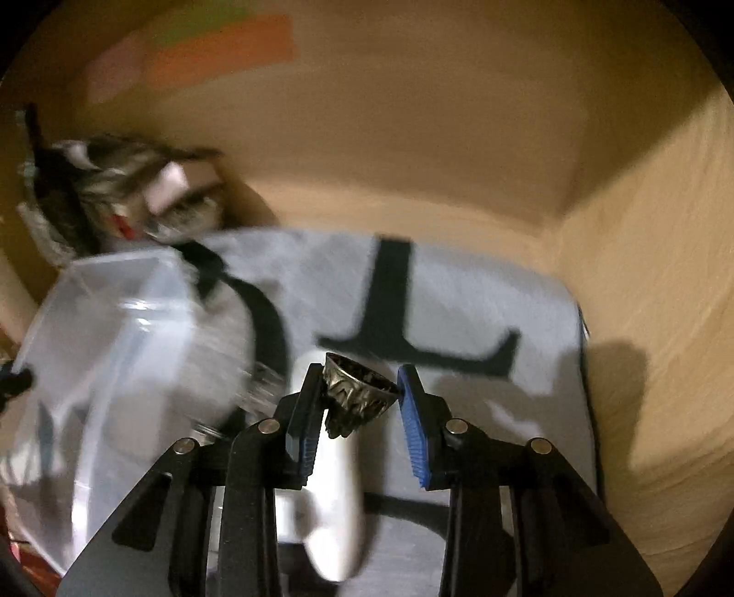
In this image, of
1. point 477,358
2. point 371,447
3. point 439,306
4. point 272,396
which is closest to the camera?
point 371,447

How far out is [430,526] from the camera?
0.131 m

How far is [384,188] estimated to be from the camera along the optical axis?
0.309 m

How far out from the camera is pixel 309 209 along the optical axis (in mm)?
344

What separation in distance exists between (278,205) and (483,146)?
0.862 ft

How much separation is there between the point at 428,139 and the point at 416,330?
19.8 cm

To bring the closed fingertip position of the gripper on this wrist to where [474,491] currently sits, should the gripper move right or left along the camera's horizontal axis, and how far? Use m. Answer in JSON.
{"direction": "right", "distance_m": 0.025}

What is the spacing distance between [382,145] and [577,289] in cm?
25.9

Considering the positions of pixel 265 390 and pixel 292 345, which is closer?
pixel 265 390

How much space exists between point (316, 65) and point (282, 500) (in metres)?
0.363

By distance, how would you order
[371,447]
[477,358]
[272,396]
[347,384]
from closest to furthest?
[347,384] < [371,447] < [272,396] < [477,358]

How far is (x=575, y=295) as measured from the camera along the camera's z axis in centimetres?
23.2

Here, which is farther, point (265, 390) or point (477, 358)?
point (477, 358)

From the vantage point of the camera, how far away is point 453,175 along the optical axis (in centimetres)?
27.9

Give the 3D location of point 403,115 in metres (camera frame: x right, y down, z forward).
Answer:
(0.045, -0.194, 0.243)

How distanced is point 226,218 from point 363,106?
0.251 meters

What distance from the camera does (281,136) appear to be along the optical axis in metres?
0.277

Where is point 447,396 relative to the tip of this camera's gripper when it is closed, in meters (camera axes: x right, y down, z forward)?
(0.064, 0.033, 0.066)

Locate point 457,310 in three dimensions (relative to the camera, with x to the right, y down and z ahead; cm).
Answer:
(8.9, 0.6, 25.0)

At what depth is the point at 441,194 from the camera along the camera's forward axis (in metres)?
0.299

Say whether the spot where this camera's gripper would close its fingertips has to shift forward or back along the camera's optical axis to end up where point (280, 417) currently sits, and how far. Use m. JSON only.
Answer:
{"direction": "back", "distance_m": 0.043}

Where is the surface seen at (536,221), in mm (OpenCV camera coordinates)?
(219, -101, 289)

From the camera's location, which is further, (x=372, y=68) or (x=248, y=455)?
(x=372, y=68)

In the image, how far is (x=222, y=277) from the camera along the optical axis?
0.898 feet

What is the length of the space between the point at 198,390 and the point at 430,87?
346 millimetres

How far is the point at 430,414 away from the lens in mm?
82

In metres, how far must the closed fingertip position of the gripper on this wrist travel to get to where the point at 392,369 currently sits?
0.087
